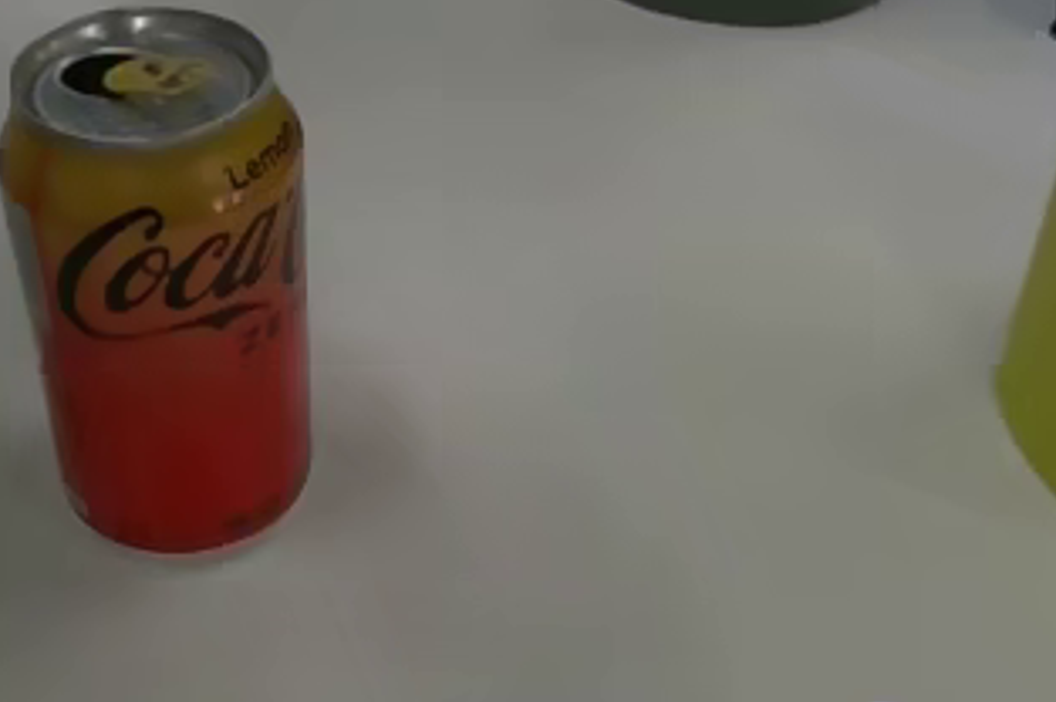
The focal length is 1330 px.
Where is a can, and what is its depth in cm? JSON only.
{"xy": [163, 278], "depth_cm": 26.9}
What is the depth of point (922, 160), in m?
0.474
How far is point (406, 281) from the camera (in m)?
0.419
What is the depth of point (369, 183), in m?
0.460
